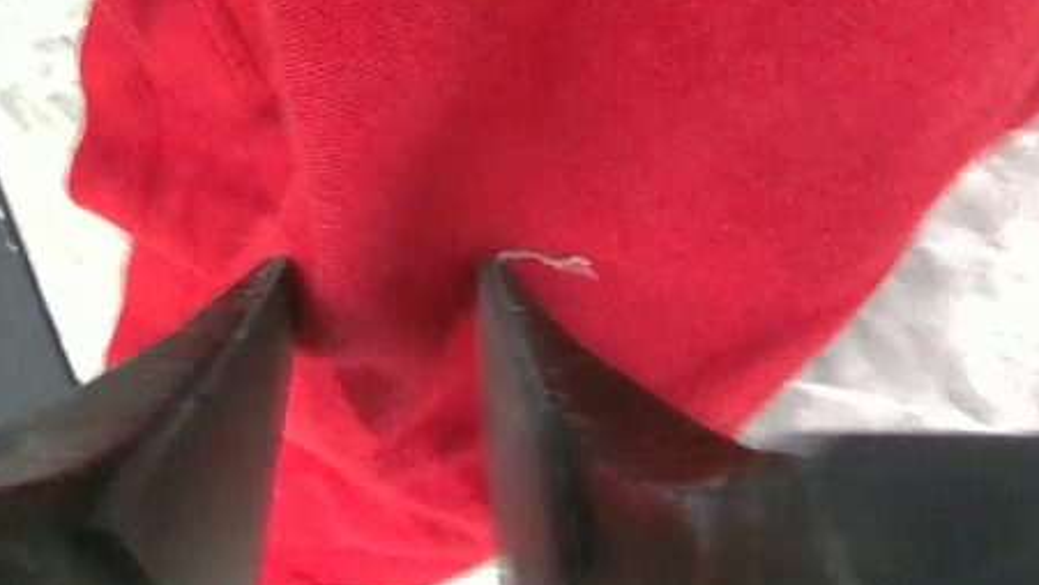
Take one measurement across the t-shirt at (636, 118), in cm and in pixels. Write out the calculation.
Physical span ≈ 22.7 cm
Edges: (88, 118), (1026, 118)
Span in pixels = 1026 - 88 = 938 px
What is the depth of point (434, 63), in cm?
12.0
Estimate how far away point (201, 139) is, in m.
0.248
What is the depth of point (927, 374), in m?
0.204
